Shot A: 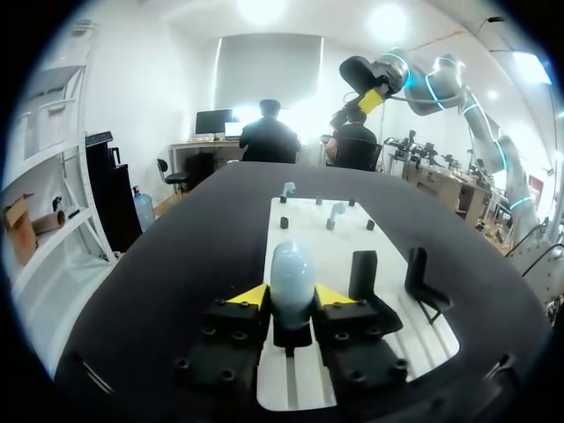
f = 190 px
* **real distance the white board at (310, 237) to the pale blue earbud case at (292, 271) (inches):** 5.2
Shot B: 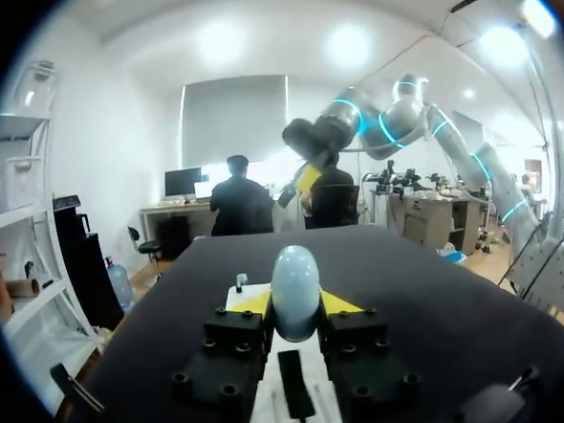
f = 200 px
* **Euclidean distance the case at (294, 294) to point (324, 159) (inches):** 10.0
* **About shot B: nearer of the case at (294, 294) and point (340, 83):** case at (294, 294)
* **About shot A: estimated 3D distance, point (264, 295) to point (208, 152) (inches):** 105.5
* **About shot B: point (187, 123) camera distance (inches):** 95.8
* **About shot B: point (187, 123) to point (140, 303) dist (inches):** 110.7
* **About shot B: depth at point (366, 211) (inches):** 107.1
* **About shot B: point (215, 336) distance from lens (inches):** 2.6
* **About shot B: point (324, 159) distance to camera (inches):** 11.9
